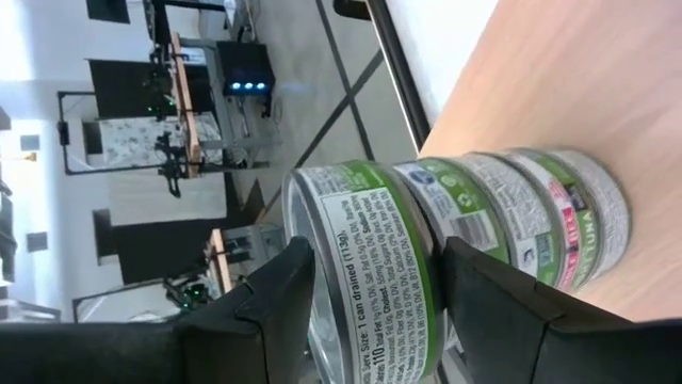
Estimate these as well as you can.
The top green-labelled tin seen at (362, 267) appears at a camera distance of 0.10m.
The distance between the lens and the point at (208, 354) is 0.04m.
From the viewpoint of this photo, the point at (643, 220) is 0.16m away.
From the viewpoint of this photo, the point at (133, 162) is 3.33m away.
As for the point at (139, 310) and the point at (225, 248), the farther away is the point at (139, 310).
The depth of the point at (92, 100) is 3.35m.
